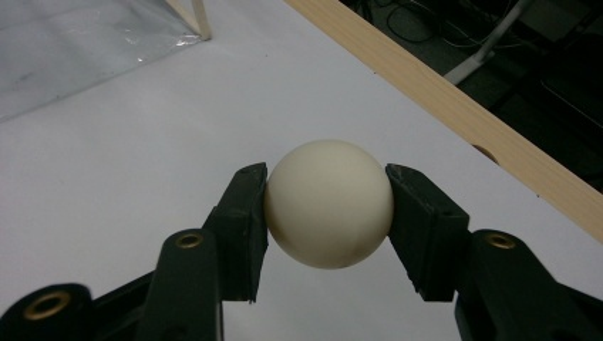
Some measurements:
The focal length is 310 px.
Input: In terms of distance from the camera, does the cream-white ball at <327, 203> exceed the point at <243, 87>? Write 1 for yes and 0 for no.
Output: 0
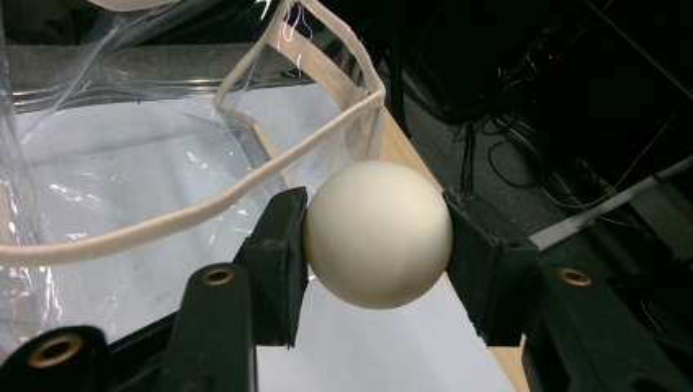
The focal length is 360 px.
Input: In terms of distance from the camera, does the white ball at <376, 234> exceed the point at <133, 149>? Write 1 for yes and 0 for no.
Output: 0
